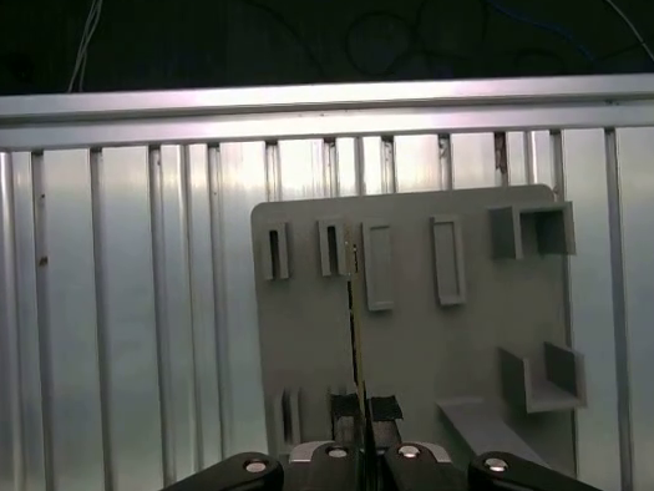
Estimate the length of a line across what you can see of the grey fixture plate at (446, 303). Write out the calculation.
Physical size ~ 20.9 cm
Opposite edges: (260, 328), (566, 328)
Size in the image = 566 - 260 = 306 px
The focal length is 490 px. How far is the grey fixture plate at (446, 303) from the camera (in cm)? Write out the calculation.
Distance = focal length * physical size / size in the image = 490 * 20.9 / 306 = 33.5 cm
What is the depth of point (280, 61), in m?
1.182
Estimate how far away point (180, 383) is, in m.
0.334
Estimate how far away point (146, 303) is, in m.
0.334
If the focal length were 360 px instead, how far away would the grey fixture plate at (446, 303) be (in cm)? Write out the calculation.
Distance = focal length * physical size / size in the image = 360 * 20.9 / 306 = 24.6 cm
